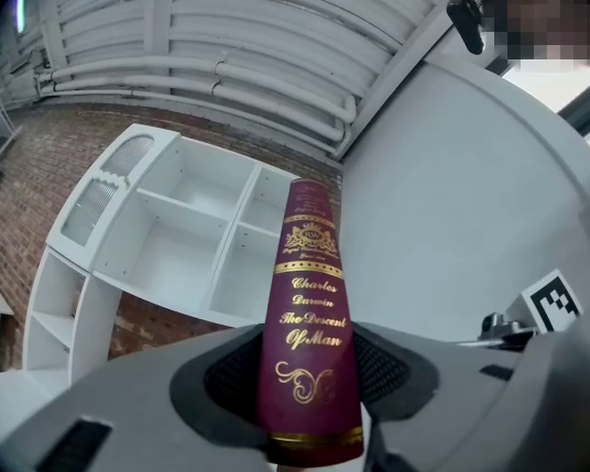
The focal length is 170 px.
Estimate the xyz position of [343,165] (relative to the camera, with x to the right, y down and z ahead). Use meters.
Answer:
(0.435, -0.642, 1.404)

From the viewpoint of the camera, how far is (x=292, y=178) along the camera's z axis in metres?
0.734

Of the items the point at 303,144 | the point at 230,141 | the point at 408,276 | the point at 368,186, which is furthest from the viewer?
the point at 303,144

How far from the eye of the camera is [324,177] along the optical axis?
4.192ft

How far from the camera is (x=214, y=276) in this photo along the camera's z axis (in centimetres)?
47.2

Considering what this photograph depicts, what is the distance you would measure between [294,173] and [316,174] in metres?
0.192

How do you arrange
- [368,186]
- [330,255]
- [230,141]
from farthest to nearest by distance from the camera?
[230,141]
[368,186]
[330,255]

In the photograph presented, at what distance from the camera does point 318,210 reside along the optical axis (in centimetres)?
14.9

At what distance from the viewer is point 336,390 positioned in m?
0.068

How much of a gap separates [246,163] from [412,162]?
784 mm

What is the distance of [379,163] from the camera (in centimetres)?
92.1

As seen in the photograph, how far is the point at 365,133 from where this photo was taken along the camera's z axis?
46.89 inches

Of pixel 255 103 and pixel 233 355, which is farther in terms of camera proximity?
pixel 255 103

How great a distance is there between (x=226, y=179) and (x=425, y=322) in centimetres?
104.0

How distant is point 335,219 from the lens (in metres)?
1.139

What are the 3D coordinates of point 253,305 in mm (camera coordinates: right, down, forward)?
(-185, 305, 692)

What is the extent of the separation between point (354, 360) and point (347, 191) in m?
1.239

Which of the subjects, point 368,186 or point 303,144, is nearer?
point 368,186

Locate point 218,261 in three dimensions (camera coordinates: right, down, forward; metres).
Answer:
(-0.240, 0.077, 0.495)

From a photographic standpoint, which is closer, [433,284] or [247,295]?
[433,284]

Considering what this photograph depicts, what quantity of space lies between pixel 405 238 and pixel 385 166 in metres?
0.491

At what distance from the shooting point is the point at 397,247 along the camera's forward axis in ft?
2.047

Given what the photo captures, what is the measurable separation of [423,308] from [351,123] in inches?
52.71
